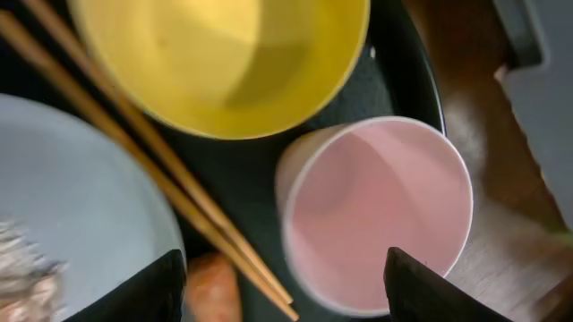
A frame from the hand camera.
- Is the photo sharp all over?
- No, parts of it are blurry, especially toward the left and right edges.
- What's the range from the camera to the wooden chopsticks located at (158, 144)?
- 16.6 cm.
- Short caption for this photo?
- Gripper over colourful tableware
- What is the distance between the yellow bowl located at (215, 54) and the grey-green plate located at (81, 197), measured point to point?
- 11.1 cm.
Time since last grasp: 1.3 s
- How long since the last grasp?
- The last grasp was 1.3 s ago.
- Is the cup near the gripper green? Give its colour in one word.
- Pink
